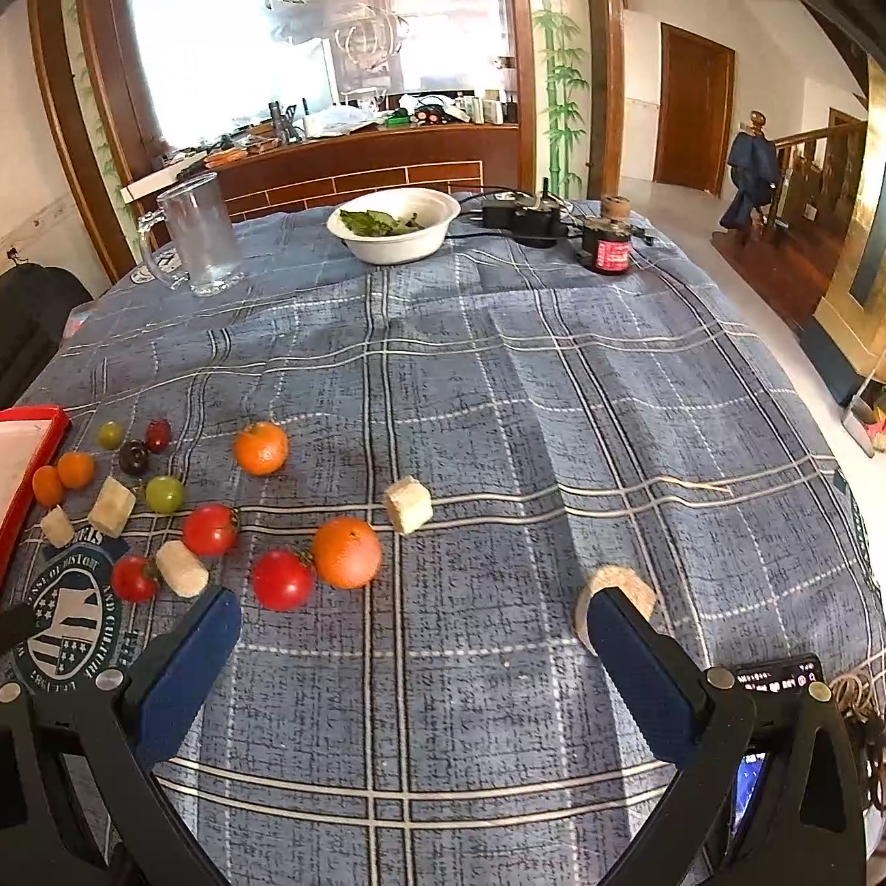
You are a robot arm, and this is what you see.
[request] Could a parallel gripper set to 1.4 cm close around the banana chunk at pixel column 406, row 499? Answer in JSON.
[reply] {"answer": false}
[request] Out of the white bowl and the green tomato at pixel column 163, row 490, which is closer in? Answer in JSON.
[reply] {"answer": "green tomato"}
